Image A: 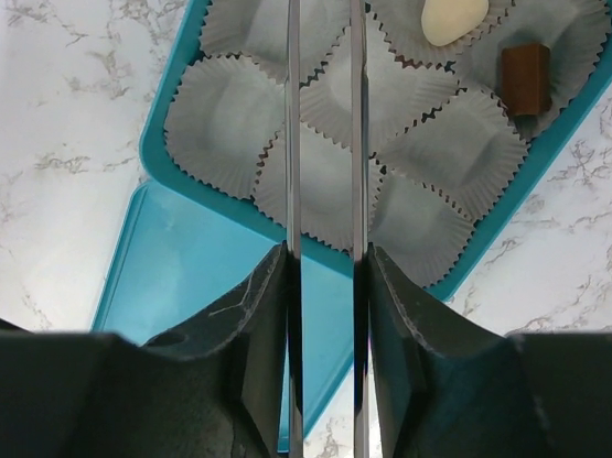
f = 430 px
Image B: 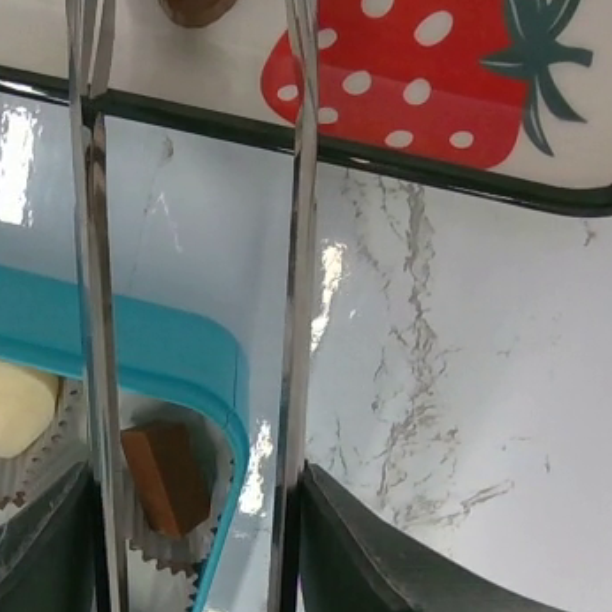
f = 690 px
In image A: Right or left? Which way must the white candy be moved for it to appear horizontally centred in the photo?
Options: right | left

left

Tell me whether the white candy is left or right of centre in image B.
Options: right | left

left

